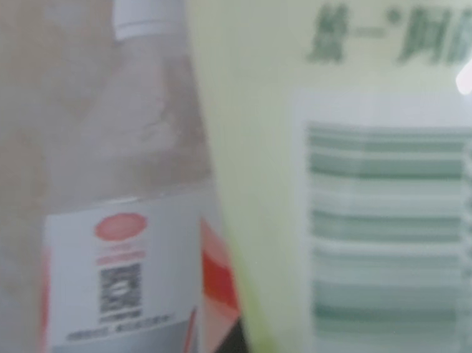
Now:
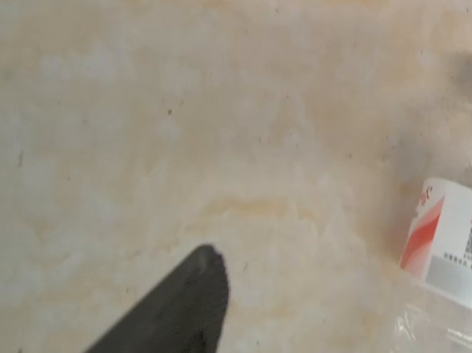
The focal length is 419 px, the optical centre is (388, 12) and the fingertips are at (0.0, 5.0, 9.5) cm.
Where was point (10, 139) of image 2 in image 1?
out of view
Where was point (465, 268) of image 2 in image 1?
[107, 338]
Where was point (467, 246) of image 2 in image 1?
[102, 303]
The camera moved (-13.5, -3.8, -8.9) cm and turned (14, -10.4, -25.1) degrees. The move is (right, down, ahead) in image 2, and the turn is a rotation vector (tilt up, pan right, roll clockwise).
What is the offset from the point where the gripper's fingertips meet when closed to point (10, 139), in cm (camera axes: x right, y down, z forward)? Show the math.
Same point in image 1: out of view, so can't triangulate
Depth by eye ≈ 23.4 cm
Right of the camera ≈ -21.2 cm
Down from the camera ≈ 6.6 cm
Offset = (right, down, depth) − fingertips = (-21.2, 6.6, 23.4) − (0.0, 5.0, 9.5) = (-21.2, 1.6, 13.9) cm
Would the fingertips close on that exact spot? no
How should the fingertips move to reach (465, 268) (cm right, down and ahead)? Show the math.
Same point in image 1: (107, 338)
Lens distortion: small
Corrected for the turn = (107, 338) rotated by (-14, 10.4, 25.1) degrees = (29, 314)
Shift in x = 29 − 465 = -436 px
Pixels from centre = 29 − 388 = -359 px
Depth = (focal length × move right − pixels from centre × move ahead) ÷ shift = (419 × (-13.5) − (-359) × (-8.9)) ÷ (-436) = (-5656.5 − 3195.1) ÷ (-436) = -8851.6 ÷ (-436) = 20.3 cm
Right of the camera ≈ 3.7 cm
Down from the camera ≈ 11.6 cm
Offset = (right, down, depth) − fingertips = (3.7, 11.6, 20.3) − (0.0, 5.0, 9.5) = (3.7, 6.6, 10.8) cm
Would the fingertips close on that exact spot? no
